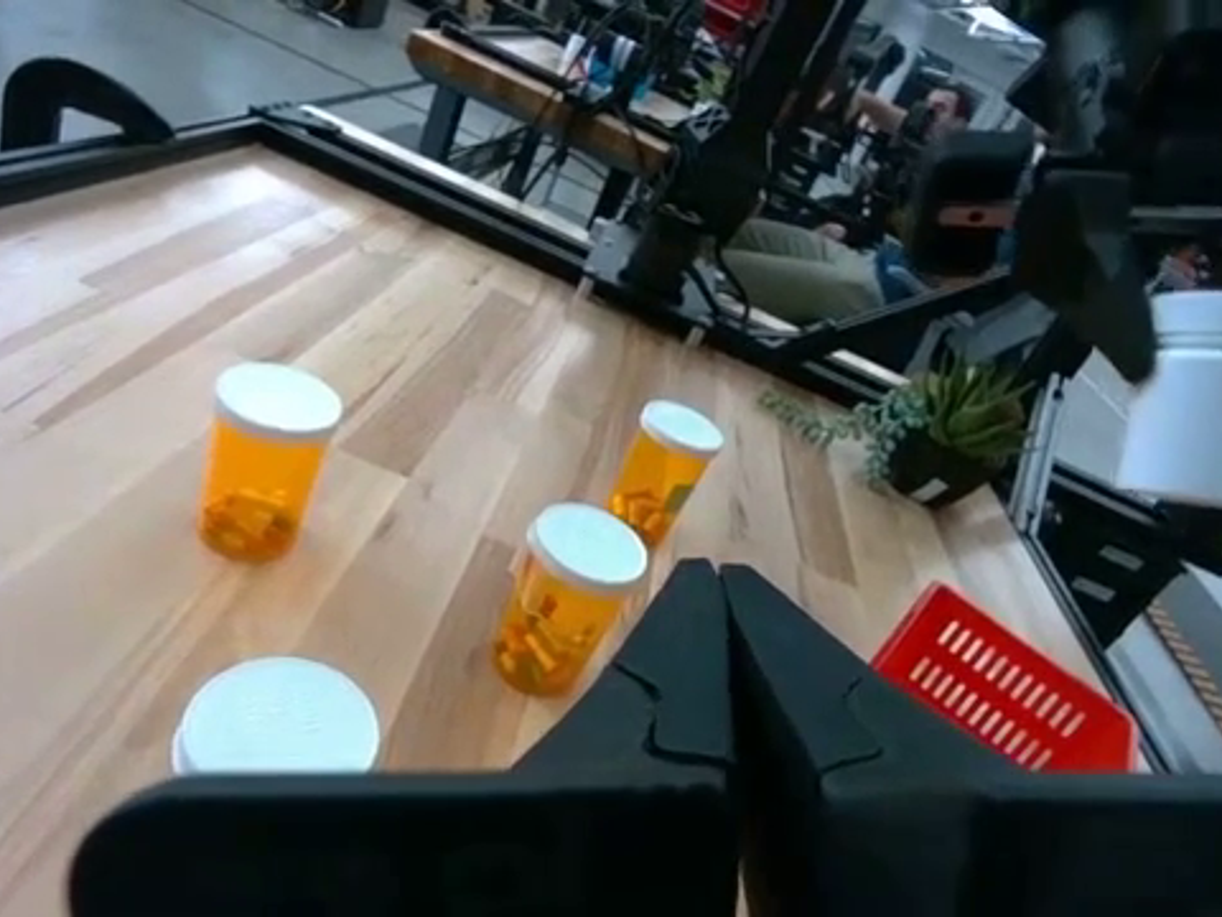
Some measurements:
Prompt: Suppose another picture is butted against this photo's right edge. Is the basket at pixel <953, 658> nearer that shared border than the opposite edge?
Response: yes

Prompt: Which way should the wrist camera pan, left or right, to bring the basket at pixel <953, 658> to the middle of the image?
Response: right

Prompt: If a reach ended at the pill bottle at pixel <584, 561> instead of the green potted plant at pixel <940, 429>, which way must the arm go to fix it, right or left?
Response: right

Prompt: Seen from the camera, does reaching the green potted plant at pixel <940, 429> from its right put the hand between the pill bottle at pixel <584, 561> and the green potted plant at pixel <940, 429>?
Response: no

